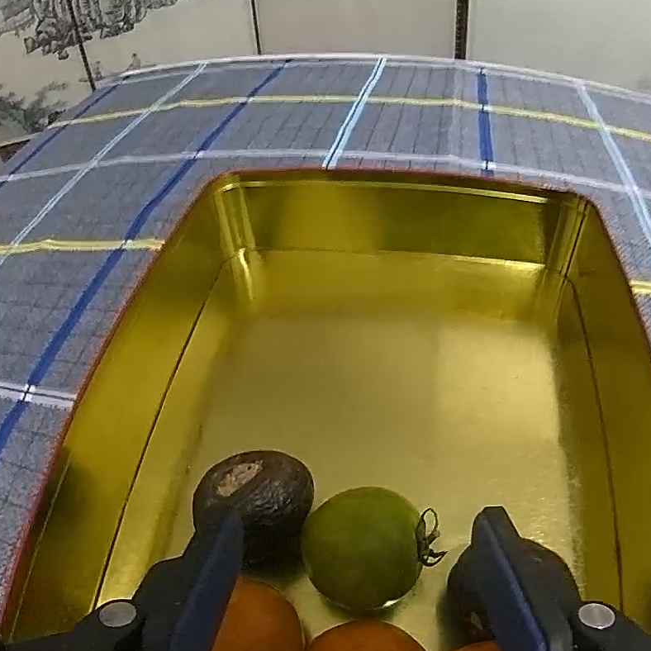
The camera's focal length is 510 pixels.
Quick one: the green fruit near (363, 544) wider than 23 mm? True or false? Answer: true
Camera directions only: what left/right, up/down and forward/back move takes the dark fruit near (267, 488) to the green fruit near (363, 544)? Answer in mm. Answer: right by 28, down by 11, back by 17
